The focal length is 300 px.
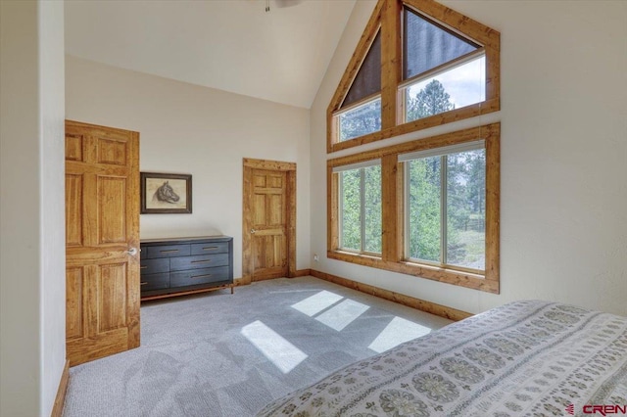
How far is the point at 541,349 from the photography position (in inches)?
47.2

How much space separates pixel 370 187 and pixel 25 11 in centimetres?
438

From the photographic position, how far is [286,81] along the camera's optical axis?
5.68 m

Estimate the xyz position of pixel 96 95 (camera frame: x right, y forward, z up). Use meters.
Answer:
(-3.10, 4.21, 1.61)

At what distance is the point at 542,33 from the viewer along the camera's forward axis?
9.65 ft

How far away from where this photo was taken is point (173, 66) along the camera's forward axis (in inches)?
184

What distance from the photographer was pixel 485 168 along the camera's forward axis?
3.45 meters

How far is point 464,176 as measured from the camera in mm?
3695

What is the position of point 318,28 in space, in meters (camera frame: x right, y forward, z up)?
(0.09, 5.12, 3.12)

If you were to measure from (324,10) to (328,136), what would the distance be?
2078mm

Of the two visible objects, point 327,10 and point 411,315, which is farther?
point 327,10

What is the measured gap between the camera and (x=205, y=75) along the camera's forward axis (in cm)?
498

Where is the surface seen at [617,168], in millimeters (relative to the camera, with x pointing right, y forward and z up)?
(2595, 2518, 338)

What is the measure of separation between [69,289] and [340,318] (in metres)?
2.81

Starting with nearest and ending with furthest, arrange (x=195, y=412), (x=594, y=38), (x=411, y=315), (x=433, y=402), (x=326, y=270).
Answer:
(x=433, y=402) → (x=195, y=412) → (x=594, y=38) → (x=411, y=315) → (x=326, y=270)

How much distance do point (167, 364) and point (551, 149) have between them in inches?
163

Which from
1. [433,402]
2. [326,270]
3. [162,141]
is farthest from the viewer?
[326,270]

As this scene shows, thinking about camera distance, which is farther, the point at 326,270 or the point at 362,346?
the point at 326,270

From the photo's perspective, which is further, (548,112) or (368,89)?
(368,89)

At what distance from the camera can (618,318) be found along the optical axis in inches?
61.4

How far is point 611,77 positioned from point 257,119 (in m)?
4.84

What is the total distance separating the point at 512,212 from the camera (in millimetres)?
3186

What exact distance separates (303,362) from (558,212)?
111 inches
